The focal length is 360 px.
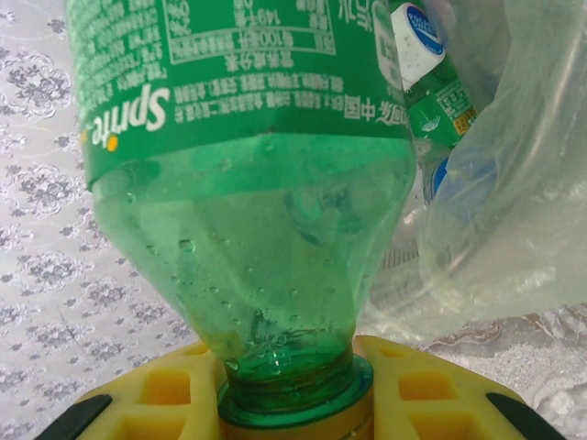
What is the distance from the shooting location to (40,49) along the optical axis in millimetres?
346

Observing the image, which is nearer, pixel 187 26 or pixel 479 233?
pixel 187 26

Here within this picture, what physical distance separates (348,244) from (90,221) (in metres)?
0.47

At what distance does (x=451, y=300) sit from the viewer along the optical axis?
0.11 m

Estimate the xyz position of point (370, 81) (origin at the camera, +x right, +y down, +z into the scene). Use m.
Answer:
(0.013, -0.025, 0.064)

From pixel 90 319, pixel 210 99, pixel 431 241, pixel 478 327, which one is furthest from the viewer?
pixel 90 319

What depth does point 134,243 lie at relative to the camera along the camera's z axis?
6.1cm

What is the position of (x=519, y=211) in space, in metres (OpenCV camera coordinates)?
(0.057, -0.002, 0.090)

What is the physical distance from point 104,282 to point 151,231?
524mm

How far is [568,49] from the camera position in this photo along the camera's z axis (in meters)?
0.08

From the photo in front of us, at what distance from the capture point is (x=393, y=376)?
0.229 ft

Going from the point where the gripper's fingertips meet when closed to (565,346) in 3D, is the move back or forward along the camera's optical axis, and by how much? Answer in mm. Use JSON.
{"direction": "forward", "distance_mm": 237}

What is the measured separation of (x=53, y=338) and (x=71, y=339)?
25 millimetres

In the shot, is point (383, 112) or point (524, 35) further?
point (524, 35)

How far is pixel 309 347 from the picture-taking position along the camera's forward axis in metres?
0.07

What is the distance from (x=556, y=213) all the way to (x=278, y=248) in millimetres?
70

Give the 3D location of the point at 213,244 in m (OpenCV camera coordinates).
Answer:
(-0.013, 0.004, 0.058)

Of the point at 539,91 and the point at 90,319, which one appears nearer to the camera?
the point at 539,91

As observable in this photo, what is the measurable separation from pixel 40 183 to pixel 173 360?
42.4 cm

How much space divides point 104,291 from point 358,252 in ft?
1.78

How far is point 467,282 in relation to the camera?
0.348 ft

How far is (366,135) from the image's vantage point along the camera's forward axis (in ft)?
0.21

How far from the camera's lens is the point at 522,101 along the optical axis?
0.291ft

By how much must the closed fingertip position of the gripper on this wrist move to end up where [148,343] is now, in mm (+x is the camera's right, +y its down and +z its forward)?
(-256, 178, 525)

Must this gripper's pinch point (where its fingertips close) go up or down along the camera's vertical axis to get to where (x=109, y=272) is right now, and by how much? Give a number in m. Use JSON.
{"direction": "down", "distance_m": 0.039}

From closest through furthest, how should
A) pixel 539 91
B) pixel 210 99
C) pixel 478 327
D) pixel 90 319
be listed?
pixel 210 99, pixel 539 91, pixel 478 327, pixel 90 319

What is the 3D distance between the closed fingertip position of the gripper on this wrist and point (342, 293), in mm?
34
